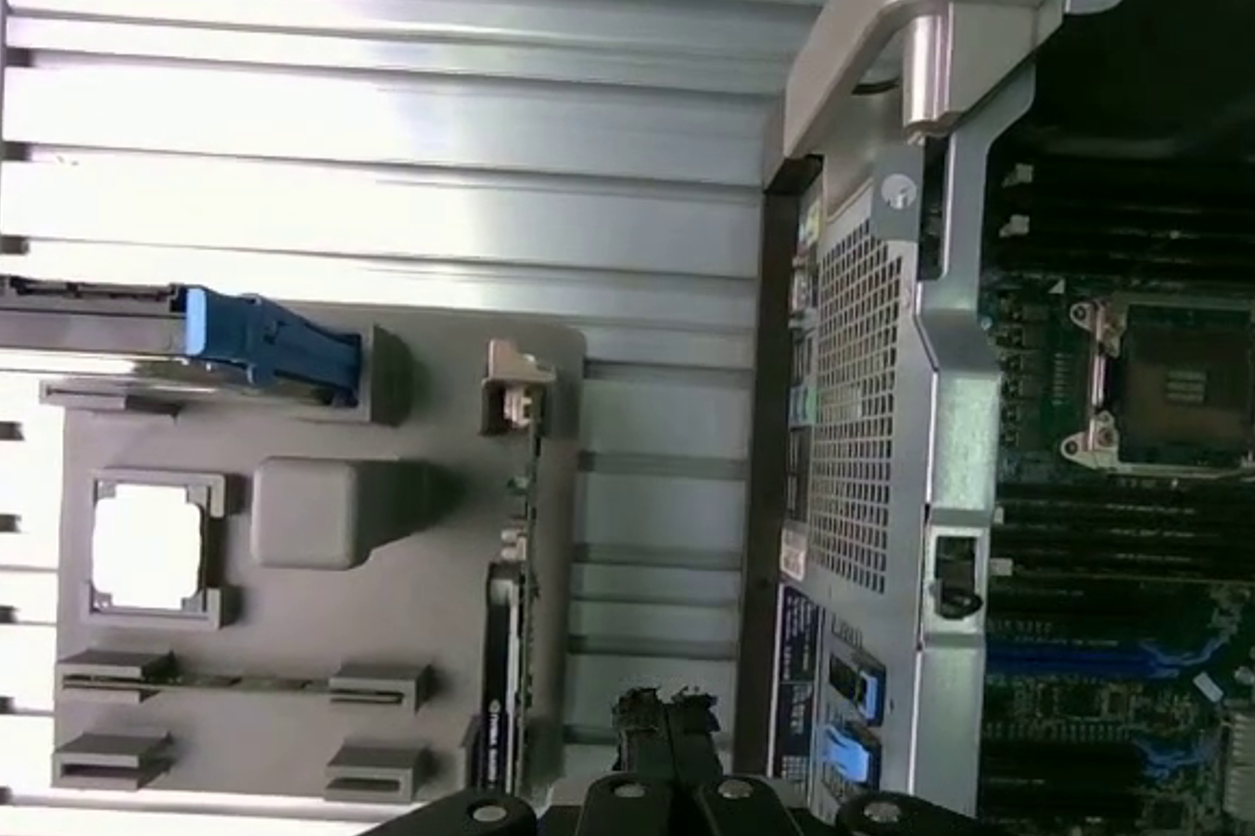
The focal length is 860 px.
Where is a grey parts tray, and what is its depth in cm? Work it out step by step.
Location: (216, 672)
Edge pixels: (61, 540), (568, 564)
Apparent size = √((568 - 61)² + (564 - 540)²) = 508 px
Physical size ≈ 21.5 cm
Distance from the camera = focal length × physical size / apparent size = 860 × 21.5 / 508 = 36.4 cm
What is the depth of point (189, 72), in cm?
36.4
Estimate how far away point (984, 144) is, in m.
0.22
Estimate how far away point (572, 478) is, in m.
0.37
